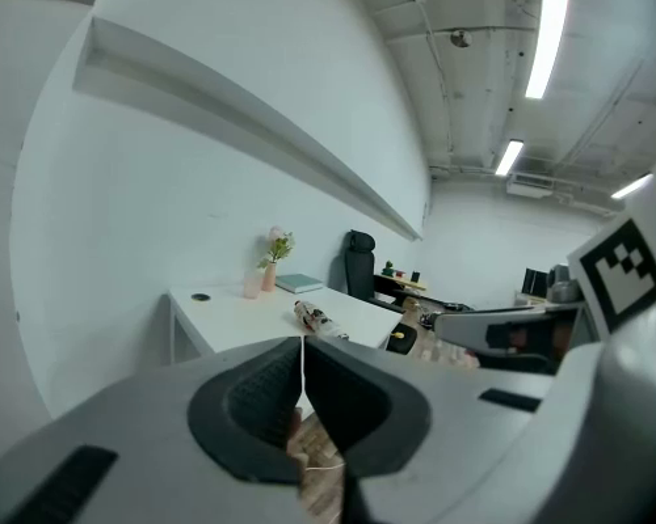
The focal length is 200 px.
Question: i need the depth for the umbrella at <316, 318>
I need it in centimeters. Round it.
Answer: approx. 58 cm

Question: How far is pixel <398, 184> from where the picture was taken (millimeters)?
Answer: approx. 2065 mm

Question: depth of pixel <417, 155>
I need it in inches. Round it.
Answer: approx. 111 in

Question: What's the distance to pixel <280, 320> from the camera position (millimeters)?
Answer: approx. 626 mm

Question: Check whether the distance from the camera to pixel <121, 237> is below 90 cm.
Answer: yes

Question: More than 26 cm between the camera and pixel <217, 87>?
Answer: yes

